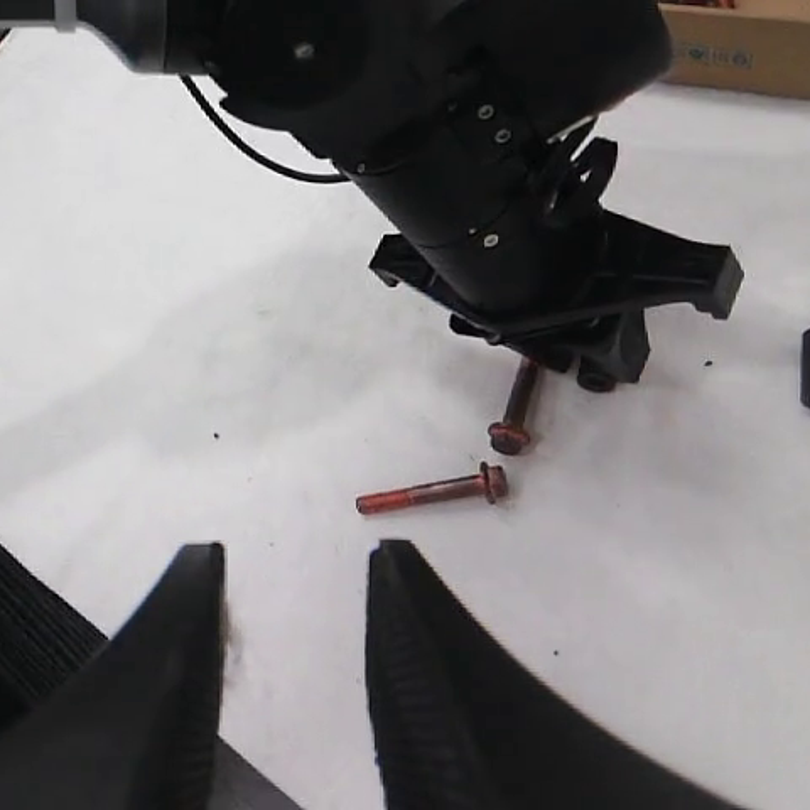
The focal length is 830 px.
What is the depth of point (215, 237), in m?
0.536
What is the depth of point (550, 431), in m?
0.401
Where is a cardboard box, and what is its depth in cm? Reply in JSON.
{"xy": [761, 46], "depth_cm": 41.4}
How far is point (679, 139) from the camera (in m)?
0.450
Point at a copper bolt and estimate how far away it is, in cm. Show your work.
Pixel: (491, 485)
Endpoints: (376, 493), (507, 481)
Size in the image = √((507 − 376)² + (493 − 481)²) = 132 px
True size ≈ 6.4 cm
Depth = focal length × true size ÷ size in the image = 830 × 6.4 ÷ 132 = 40.2 cm
